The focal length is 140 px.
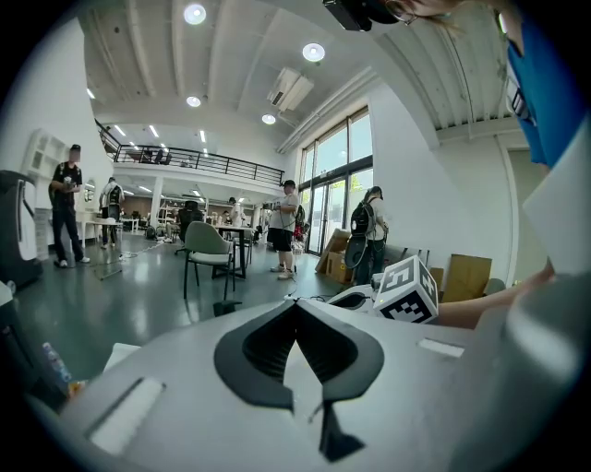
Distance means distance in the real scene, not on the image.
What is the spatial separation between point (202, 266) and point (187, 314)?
54.89 inches

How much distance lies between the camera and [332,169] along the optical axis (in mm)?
4048

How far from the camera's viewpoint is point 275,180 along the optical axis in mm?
6246

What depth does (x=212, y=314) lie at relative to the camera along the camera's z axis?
102.6 cm

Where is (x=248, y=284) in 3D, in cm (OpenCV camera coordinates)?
(-61.2, 72.7, 179.3)

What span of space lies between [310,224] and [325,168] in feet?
6.577

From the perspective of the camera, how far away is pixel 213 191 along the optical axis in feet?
18.915

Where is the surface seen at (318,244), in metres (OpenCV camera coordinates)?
(0.790, 0.421, 4.402)

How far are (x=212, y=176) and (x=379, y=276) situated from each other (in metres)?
6.118

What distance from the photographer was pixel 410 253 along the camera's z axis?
5.116ft

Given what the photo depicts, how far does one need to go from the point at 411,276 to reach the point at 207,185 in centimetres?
645.6

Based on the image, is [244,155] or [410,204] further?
[244,155]

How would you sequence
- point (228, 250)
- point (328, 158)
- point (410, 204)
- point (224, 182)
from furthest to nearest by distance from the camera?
point (224, 182), point (328, 158), point (410, 204), point (228, 250)

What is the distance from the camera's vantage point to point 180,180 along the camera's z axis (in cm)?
431.5

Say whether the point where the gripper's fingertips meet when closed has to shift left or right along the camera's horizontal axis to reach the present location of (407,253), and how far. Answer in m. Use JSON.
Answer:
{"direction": "right", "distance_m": 1.568}

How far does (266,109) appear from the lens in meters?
4.580

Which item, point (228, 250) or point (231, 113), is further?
point (231, 113)

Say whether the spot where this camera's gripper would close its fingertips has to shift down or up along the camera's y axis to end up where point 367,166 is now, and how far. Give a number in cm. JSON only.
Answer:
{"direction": "up", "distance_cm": 162.7}

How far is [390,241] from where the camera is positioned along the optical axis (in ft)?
7.219

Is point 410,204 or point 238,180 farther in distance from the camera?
point 238,180

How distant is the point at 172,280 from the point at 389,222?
3530 mm

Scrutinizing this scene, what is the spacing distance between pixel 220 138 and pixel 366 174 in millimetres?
5842

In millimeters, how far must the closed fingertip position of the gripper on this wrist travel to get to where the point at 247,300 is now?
1533

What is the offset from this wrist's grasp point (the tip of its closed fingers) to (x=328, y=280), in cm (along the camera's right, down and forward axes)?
(58.8, 79.0, 215.8)

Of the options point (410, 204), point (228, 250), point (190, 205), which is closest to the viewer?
point (228, 250)

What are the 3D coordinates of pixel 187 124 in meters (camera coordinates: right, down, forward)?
(-4.431, -4.503, 4.109)

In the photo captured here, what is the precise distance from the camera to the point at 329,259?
2.547 meters
